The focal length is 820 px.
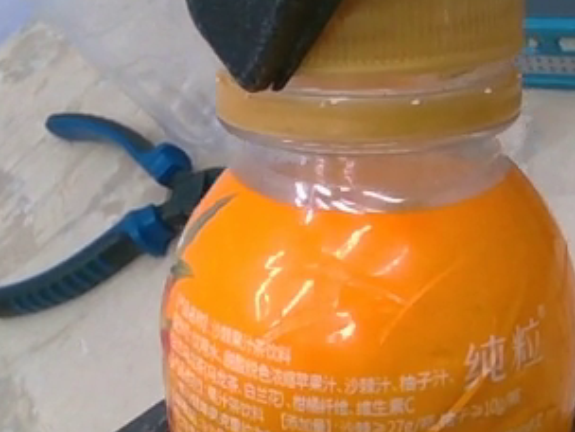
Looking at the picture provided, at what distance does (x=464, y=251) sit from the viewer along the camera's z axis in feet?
0.32

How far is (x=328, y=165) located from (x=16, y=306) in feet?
1.18

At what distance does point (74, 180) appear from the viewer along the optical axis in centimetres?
47.2

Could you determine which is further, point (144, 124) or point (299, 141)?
point (144, 124)

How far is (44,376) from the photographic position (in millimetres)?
409

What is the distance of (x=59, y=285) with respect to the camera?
0.42 meters

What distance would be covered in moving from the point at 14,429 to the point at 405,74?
36.0cm

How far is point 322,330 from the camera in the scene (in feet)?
0.31

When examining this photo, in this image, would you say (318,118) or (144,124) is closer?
(318,118)

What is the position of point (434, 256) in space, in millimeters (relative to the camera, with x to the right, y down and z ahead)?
(17, 5, 95)

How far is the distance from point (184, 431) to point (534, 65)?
0.27 metres

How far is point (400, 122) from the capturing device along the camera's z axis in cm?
9.3

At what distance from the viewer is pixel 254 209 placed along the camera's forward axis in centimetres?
10.4

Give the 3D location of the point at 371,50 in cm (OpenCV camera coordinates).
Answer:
(0.9, -1.8, 9.0)

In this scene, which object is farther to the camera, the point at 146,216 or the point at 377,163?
the point at 146,216

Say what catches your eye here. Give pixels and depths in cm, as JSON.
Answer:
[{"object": "orange bottle", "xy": [367, 427], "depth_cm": 9.5}]

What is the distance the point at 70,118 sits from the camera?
0.47m

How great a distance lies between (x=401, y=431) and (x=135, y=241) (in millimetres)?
322
